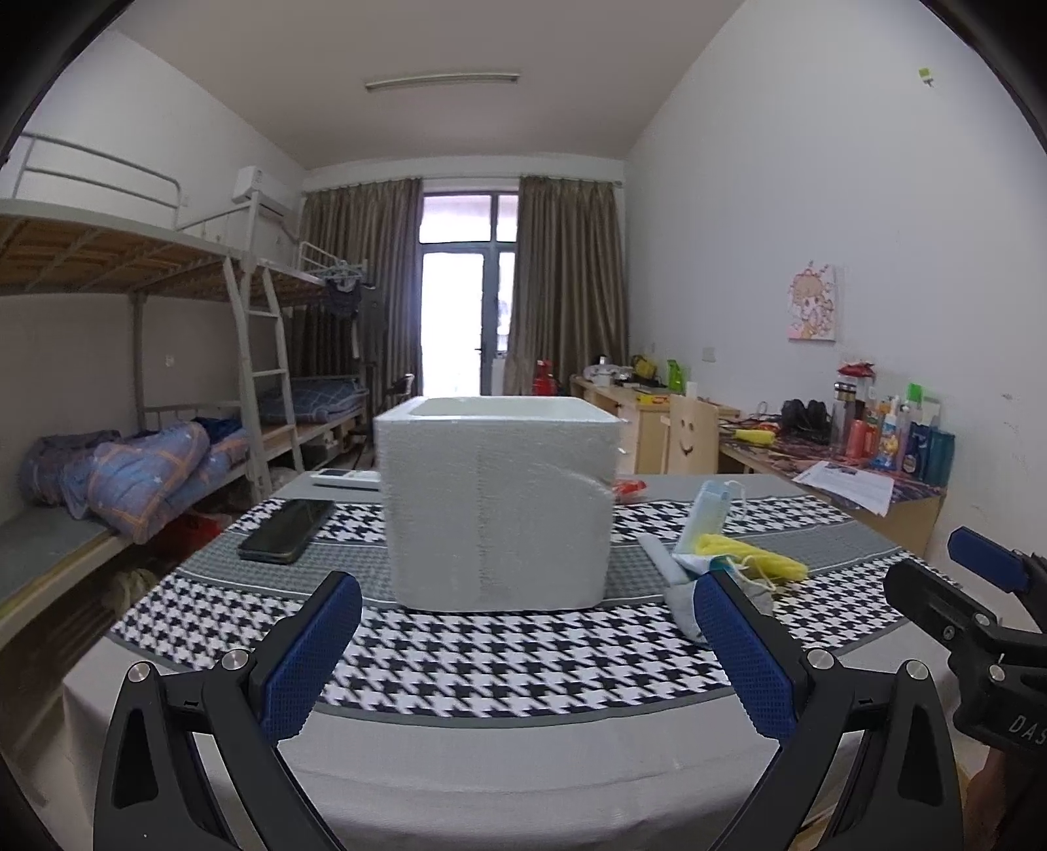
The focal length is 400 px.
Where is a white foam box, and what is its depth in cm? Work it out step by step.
Pixel: (496, 489)
Endpoints: (383, 504), (612, 504)
Apparent size = 612 − 383 = 229 px
Real size ≈ 17.3 cm
Distance from the camera = focal length × real size ÷ apparent size = 400 × 17.3 ÷ 229 = 30.2 cm
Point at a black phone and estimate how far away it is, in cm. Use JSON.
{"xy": [281, 539], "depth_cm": 39.4}
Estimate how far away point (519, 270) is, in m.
3.572
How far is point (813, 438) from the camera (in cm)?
109.5
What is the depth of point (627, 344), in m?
3.750
